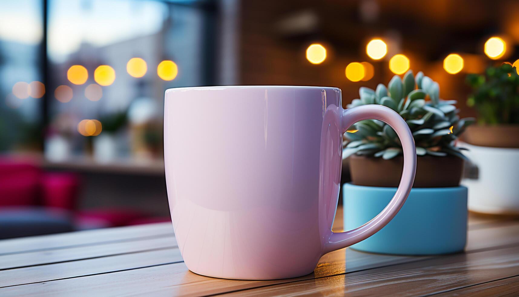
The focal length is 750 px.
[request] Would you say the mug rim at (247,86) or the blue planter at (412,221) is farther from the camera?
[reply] The blue planter, by depth.
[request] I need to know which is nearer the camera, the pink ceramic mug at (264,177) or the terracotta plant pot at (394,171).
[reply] The pink ceramic mug is nearer the lens.
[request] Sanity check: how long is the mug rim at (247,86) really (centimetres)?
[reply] Approximately 9.0 centimetres.
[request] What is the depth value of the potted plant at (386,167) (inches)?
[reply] Somewhere near 18.6 inches.
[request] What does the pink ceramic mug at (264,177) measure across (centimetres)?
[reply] About 13.1 centimetres across.
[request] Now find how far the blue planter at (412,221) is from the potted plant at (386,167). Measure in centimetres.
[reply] That's roughly 3.7 centimetres.
